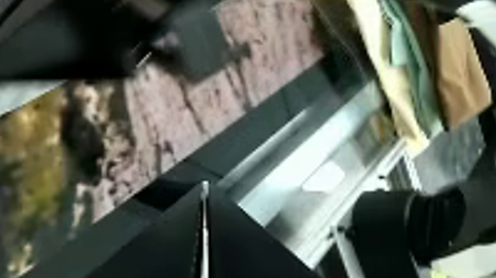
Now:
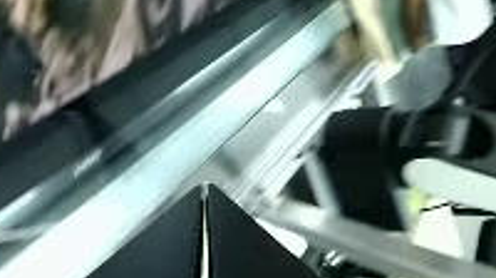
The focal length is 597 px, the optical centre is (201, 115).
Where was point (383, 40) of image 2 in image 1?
[412, 119]
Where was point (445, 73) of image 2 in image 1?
[478, 144]
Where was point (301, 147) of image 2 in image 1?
[332, 227]
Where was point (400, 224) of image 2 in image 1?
out of view
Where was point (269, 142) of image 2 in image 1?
[302, 221]
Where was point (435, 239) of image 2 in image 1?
out of view
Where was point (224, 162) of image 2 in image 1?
hidden
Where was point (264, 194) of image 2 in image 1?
hidden
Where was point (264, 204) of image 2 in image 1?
out of view
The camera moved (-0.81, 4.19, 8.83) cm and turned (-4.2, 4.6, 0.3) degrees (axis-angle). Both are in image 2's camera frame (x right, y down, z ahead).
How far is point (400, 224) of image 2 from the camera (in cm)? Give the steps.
Match in image 1: out of view, so can't triangulate
Depth ≈ 62.8 cm
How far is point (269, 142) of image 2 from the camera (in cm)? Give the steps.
Match in image 1: (302, 221)
Lens distortion: small
Without the rotation = (302, 221) rotated by (4.2, -4.6, -0.3) degrees = (253, 175)
Shift in y = 175 − 142 = 33 px
Pixels from centre = 175 − 115 = 60 px
Depth = (focal length × move down − pixels from centre × move ahead) / shift = (597 × 4.19 − 60 × 8.83) / 33 = (2501.43 − 529.8) / 33 = 1971.63 / 33 = 59.7 cm
